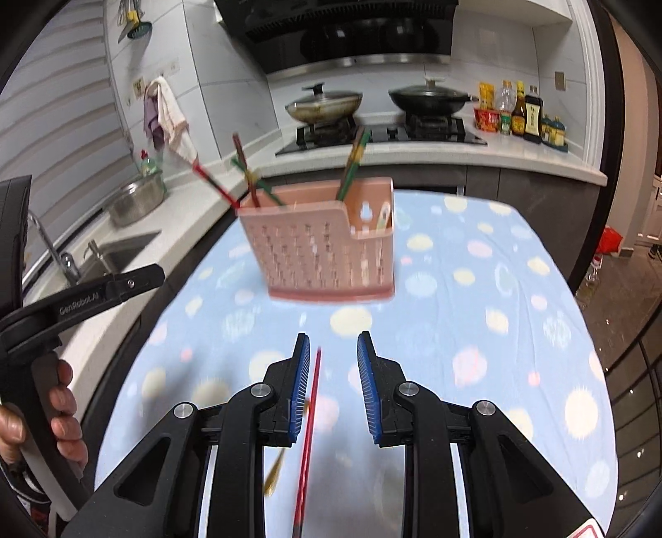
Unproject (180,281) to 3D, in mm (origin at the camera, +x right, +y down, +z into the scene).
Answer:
(-334, 7, 492)

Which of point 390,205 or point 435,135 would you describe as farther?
point 435,135

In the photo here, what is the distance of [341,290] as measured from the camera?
34.1 centimetres

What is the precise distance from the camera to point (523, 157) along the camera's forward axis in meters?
0.57

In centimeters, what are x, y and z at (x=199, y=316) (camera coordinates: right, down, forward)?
(-21.0, 6.0, 36.3)

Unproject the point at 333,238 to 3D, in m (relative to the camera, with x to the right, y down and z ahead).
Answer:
(0.001, -0.045, 0.284)

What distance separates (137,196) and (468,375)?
96.7 centimetres

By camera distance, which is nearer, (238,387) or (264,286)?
(238,387)

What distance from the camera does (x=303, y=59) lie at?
0.86 metres

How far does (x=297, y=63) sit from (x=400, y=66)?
49.1cm

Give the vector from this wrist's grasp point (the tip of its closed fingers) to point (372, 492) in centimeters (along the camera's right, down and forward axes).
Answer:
(3.4, 15.6, 3.9)

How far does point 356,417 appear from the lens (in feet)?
0.75

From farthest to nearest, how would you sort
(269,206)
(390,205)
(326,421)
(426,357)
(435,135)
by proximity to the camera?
(435,135), (269,206), (390,205), (426,357), (326,421)

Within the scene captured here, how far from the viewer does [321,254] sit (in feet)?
0.99

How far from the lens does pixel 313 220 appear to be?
10.71 inches

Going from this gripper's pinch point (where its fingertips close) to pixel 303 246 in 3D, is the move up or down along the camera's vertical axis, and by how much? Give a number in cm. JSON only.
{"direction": "up", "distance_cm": 7.4}

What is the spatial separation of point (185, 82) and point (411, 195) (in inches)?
32.97

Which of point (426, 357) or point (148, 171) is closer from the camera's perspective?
point (426, 357)

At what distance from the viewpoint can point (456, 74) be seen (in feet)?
2.74

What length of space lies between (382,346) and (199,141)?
2.966 ft

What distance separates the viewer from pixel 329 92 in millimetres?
839

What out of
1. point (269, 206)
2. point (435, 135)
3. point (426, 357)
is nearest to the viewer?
point (426, 357)

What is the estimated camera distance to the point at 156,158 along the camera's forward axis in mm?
785

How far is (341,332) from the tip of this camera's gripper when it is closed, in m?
0.19

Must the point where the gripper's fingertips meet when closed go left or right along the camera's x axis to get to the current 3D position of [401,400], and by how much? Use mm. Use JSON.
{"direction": "right", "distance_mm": 21}

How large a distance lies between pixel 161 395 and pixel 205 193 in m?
0.60

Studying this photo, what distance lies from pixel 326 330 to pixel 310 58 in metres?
1.20
